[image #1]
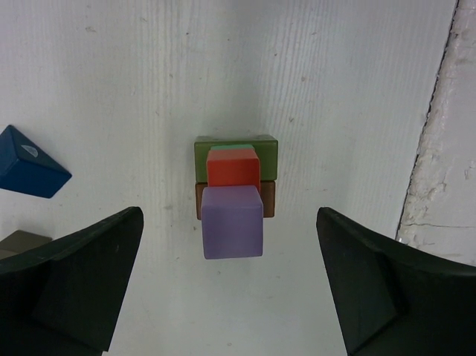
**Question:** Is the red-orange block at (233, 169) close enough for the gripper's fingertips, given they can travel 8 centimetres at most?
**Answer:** Yes

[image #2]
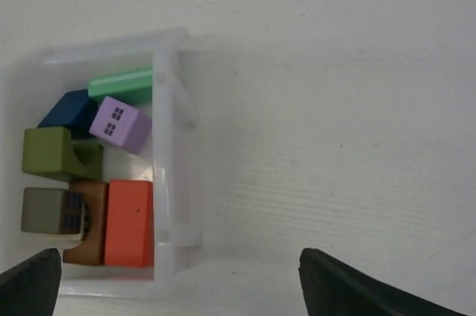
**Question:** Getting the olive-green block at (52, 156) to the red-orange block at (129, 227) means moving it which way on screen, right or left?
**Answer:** Right

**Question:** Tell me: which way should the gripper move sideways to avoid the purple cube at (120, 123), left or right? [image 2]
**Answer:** Right

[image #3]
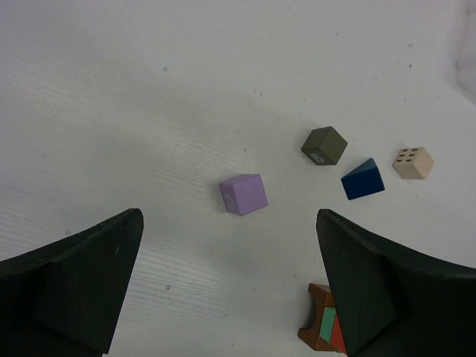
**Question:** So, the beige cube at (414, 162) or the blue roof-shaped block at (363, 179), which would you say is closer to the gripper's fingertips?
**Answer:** The blue roof-shaped block

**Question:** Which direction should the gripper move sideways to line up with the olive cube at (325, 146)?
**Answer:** Right

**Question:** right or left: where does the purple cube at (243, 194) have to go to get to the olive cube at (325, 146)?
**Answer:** Right

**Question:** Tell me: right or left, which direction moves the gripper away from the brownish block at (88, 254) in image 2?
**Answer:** Right

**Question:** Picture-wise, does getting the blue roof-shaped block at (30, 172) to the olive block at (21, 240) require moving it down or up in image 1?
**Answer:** Down

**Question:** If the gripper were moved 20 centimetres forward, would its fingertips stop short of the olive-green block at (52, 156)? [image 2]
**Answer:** No

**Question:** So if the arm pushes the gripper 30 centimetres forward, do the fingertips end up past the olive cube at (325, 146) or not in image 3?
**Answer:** Yes

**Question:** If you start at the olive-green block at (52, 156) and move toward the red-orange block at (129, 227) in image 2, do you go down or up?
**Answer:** Down

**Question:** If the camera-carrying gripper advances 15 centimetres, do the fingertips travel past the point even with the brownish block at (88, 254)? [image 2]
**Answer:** Yes

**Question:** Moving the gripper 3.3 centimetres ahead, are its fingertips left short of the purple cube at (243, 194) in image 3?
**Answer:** Yes

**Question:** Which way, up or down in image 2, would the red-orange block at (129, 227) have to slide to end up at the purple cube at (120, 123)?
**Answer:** Up

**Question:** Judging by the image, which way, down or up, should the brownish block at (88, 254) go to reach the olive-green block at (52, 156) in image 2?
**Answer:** Up

